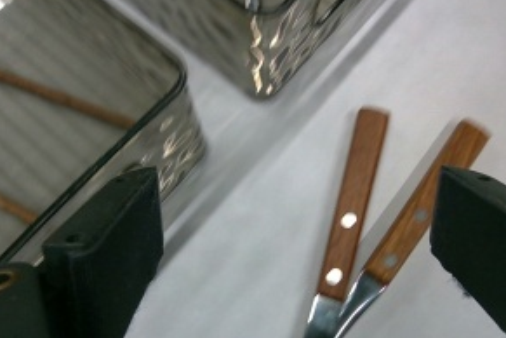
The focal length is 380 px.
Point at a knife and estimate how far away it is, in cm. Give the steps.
Position in the image: (369, 136)
Edge pixels: (328, 238), (357, 245)
Size in pixels = sqrt((357 - 328)^2 + (245 - 238)^2) = 30 px
Actual size ≈ 1.4 cm
Distance from the camera = focal length * actual size / size in pixels = 380 * 1.4 / 30 = 17.7 cm
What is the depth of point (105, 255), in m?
0.068
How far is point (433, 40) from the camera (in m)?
0.222
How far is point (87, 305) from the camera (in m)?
0.065
